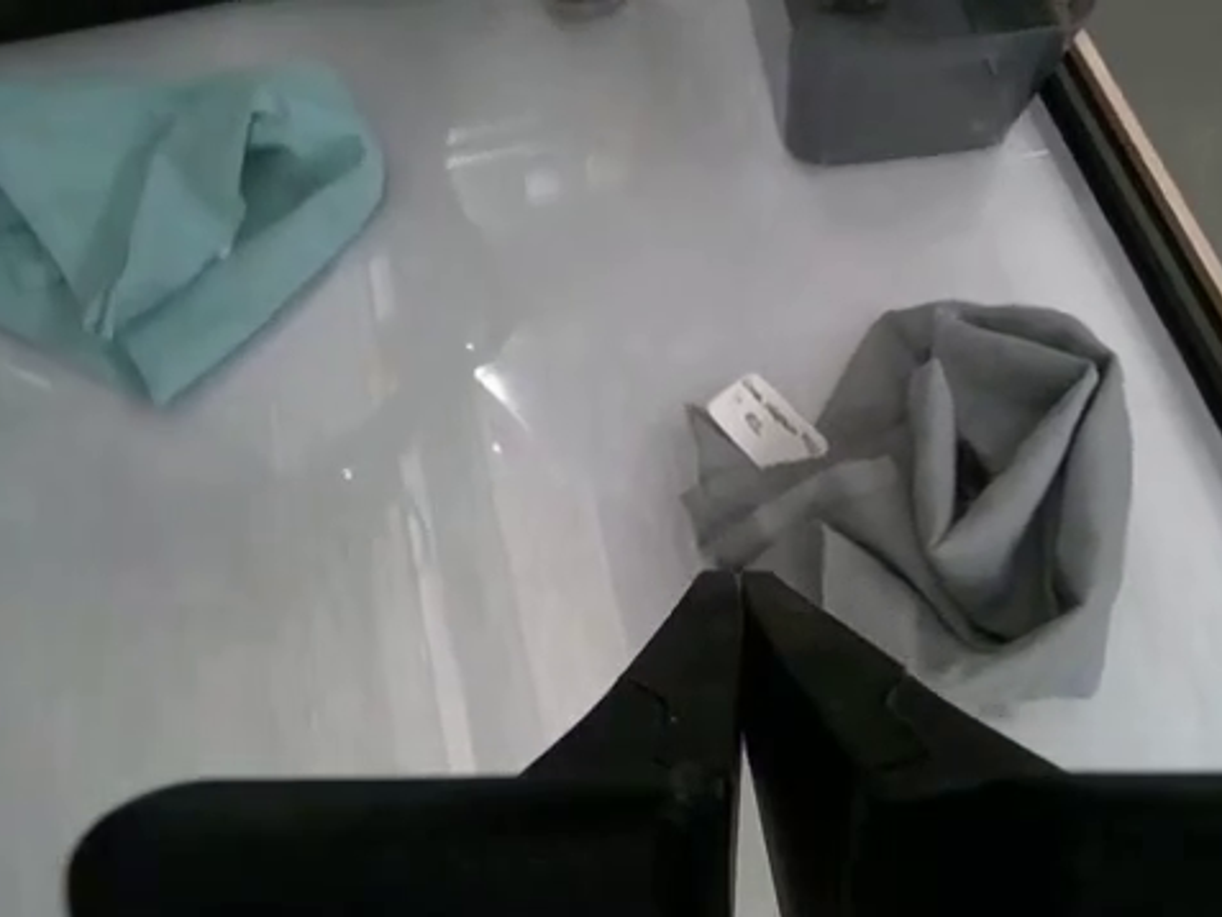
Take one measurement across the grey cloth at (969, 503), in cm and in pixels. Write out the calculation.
Physical size: about 16.1 cm
Edge pixels: (699, 480), (1125, 517)
Size in the image = sqrt((1125 - 699)^2 + (517 - 480)^2) = 428 px
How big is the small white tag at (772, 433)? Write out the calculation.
Physical size: about 4.6 cm
Edge pixels: (727, 387), (799, 460)
Size in the image = sqrt((799 - 727)^2 + (460 - 387)^2) = 103 px
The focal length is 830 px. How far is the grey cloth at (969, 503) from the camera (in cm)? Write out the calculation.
Distance = focal length * physical size / size in the image = 830 * 16.1 / 428 = 31.2 cm
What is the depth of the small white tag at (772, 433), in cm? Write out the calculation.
Distance = focal length * physical size / size in the image = 830 * 4.6 / 103 = 37.1 cm
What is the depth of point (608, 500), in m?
0.372
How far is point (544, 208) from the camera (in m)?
0.431
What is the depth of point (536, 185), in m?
0.437
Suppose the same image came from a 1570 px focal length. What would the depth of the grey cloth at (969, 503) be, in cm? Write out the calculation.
Distance = focal length * physical size / size in the image = 1570 * 16.1 / 428 = 59.1 cm
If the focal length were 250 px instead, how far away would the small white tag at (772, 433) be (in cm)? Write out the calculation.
Distance = focal length * physical size / size in the image = 250 * 4.6 / 103 = 11.2 cm
